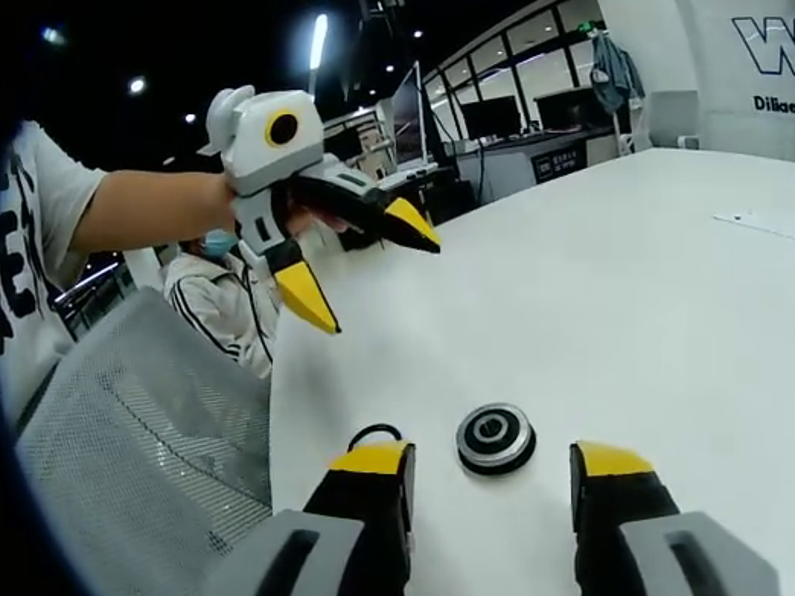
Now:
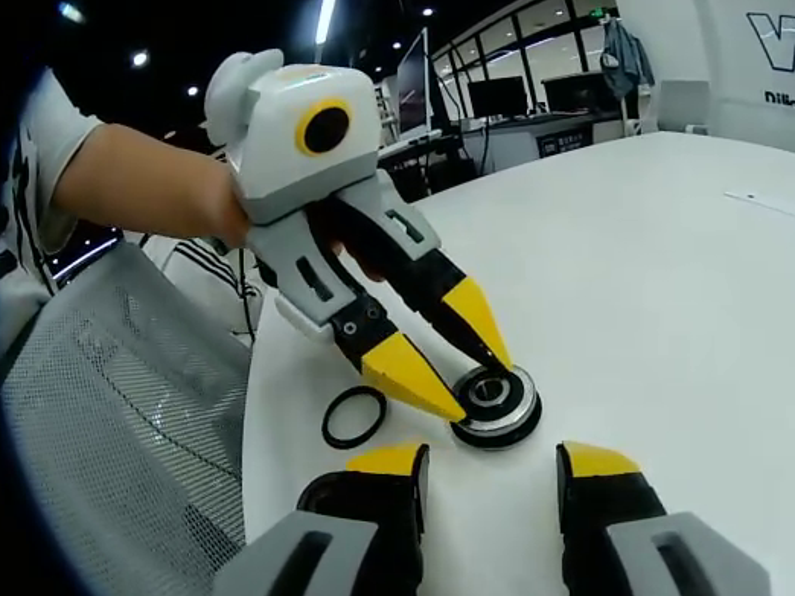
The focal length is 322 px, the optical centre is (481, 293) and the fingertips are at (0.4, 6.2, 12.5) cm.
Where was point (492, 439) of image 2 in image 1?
[494, 468]
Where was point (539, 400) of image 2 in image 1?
[534, 431]
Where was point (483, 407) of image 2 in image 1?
[485, 443]
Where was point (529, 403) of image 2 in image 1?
[525, 436]
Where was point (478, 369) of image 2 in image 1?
[481, 409]
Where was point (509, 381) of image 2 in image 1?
[507, 419]
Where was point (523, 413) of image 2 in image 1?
[520, 445]
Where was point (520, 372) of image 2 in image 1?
[516, 411]
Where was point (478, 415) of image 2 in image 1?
[481, 449]
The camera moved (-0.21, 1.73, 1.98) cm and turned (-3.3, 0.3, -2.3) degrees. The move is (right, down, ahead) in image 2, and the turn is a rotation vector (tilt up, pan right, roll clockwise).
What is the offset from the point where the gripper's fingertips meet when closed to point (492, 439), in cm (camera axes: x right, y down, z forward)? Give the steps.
Match in image 1: (494, 468)
Lens distortion: too large to triangulate
Estimated depth ~ 13.1 cm
Right of the camera ~ 0.5 cm
Down from the camera ~ 6.4 cm
From the fingertips = (right, down, depth) - fingertips = (0.5, 6.4, 13.1) - (0.4, 6.2, 12.5) = (0.1, 0.2, 0.6) cm
Would closing now pinch that exact spot? maybe
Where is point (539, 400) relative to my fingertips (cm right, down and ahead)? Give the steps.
Match in image 1: (534, 431)
Lens distortion: too large to triangulate
Estimated depth ~ 14.4 cm
Right of the camera ~ 2.7 cm
Down from the camera ~ 5.0 cm
From the fingertips = (right, down, depth) - fingertips = (2.7, 5.0, 14.4) - (0.4, 6.2, 12.5) = (2.3, -1.2, 1.9) cm
Would closing now pinch that exact spot? no
